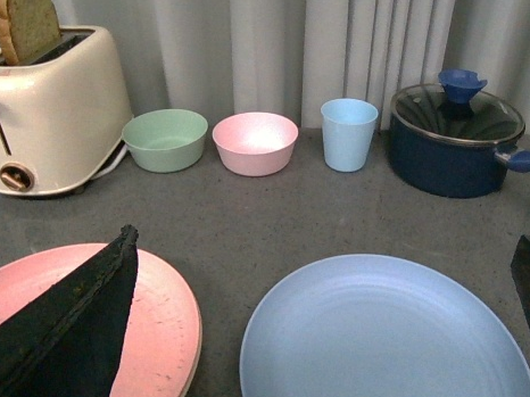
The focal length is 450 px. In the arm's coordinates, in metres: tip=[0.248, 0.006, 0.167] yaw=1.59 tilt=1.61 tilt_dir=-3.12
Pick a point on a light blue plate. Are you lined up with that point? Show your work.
Light blue plate: at (358, 333)
Going straight down, the gripper lands: below the picture
Error right in the picture ≈ 0.050 m
Error up in the picture ≈ 0.196 m
Picture right, in the arm's axes = (cos(yaw), sin(yaw)) = (cos(1.59), sin(1.59)) = (-0.019, 1.000)
Picture up, in the arm's axes = (-sin(yaw), cos(yaw)) = (-1.000, -0.019)
Move = error right × picture right + error up × picture up = 0.050 × (-0.019, 1.000) + 0.196 × (-1.000, -0.019) = (-0.197, 0.046) m
New position = tip + move = (0.248, 0.006) + (-0.197, 0.046) = (0.051, 0.052) m
Length of the move = √((-0.197)² + 0.046²) = 0.202 m
Lined up (within 0.02 m)? 0.202 ≥ 0.02, so no
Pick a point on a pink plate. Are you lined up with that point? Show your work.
Pink plate: at (162, 348)
Going straight down, the gripper lands: below the picture
Error right in the picture ≈ -0.118 m
Error up in the picture ≈ 0.174 m
Picture right, in the arm's axes = (cos(yaw), sin(yaw)) = (cos(1.59), sin(1.59)) = (-0.019, 1.000)
Picture up, in the arm's axes = (-sin(yaw), cos(yaw)) = (-1.000, -0.019)
Move = error right × picture right + error up × picture up = -0.118 × (-0.019, 1.000) + 0.174 × (-1.000, -0.019) = (-0.172, -0.121) m
New position = tip + move = (0.248, 0.006) + (-0.172, -0.121) = (0.076, -0.115) m
Length of the move = √((-0.172)² + (-0.121)²) = 0.210 m
Lined up (within 0.02 m)? 0.210 ≥ 0.02, so no
